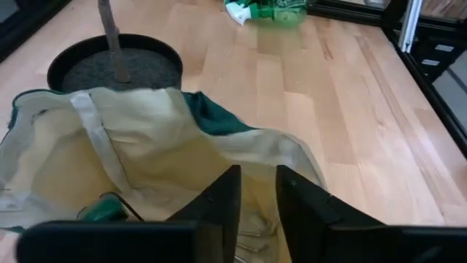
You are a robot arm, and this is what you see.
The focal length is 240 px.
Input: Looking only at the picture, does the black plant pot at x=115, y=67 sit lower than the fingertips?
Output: no
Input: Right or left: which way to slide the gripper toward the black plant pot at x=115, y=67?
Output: left
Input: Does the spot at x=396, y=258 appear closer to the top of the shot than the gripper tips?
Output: no
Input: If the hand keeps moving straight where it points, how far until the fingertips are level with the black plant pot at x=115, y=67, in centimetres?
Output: 14.2
